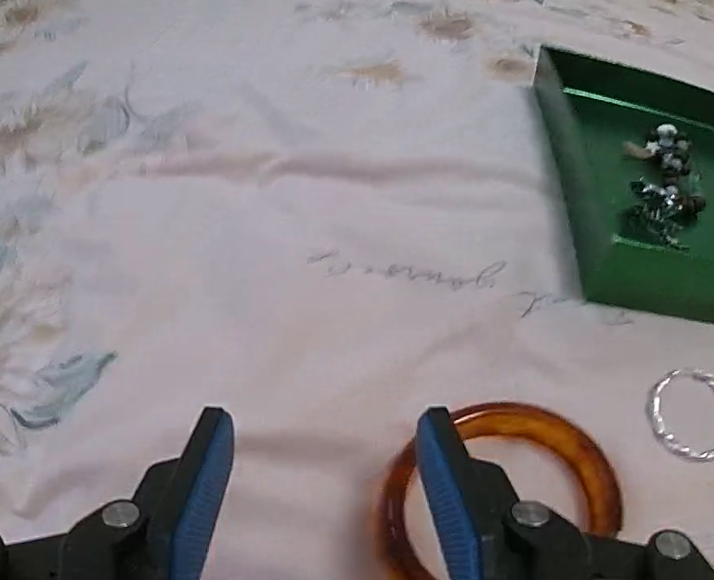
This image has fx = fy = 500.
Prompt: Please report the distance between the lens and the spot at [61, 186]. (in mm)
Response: 255 mm

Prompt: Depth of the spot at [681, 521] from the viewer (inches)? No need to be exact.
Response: 5 in

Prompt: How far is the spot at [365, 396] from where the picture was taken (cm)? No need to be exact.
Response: 17 cm

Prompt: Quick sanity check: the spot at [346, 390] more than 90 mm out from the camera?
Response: yep

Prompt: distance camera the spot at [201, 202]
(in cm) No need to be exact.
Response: 24 cm

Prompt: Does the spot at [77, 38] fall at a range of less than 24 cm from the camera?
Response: nope

